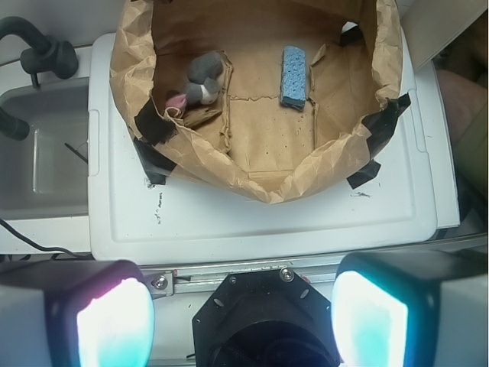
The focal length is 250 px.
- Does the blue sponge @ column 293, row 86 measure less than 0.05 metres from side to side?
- Yes.
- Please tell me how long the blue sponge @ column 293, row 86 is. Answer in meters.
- 0.068 metres.
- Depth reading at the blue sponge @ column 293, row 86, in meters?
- 0.276 metres.
